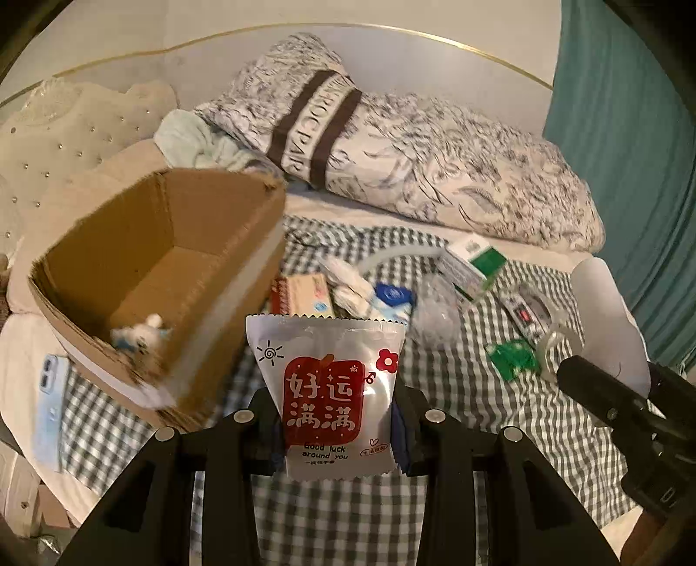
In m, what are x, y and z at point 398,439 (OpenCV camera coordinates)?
(0.019, 0.045, 0.076)

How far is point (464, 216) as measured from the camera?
51.0 centimetres

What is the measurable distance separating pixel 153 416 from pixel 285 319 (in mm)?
167

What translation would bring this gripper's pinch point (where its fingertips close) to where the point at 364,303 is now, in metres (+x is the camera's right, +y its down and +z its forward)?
(0.033, -0.029, 0.204)

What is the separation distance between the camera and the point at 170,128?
476 mm

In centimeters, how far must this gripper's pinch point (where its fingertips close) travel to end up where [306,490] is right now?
14.9

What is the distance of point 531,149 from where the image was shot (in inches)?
23.39

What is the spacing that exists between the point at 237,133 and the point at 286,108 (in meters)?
0.12

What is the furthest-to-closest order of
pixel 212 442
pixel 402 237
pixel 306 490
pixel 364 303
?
1. pixel 402 237
2. pixel 364 303
3. pixel 306 490
4. pixel 212 442

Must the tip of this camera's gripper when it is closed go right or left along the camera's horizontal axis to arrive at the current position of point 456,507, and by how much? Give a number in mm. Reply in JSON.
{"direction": "right", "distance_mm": 26}

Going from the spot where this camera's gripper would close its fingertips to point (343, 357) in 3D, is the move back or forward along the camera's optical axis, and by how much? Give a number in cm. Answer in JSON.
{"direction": "back", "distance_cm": 4.2}

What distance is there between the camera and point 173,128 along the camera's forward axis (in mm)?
475

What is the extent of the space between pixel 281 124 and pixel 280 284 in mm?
350

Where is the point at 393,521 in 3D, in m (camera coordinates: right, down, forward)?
(0.049, 0.200, 0.174)

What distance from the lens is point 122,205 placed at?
25.7 centimetres

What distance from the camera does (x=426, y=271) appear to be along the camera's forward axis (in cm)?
44.0

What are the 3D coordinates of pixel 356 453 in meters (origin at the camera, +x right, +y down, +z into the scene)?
(0.006, 0.053, 0.082)

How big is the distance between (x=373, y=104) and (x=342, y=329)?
23.91 inches

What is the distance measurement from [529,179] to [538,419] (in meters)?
0.63

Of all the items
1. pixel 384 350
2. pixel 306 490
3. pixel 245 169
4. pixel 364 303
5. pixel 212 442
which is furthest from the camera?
pixel 245 169

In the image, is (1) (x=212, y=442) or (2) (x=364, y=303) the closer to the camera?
(1) (x=212, y=442)

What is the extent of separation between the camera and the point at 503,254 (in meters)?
0.51

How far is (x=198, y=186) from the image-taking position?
12.58 inches

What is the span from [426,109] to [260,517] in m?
0.84

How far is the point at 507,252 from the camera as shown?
515mm

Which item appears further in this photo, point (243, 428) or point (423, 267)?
point (423, 267)

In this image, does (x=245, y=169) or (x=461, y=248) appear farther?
(x=245, y=169)
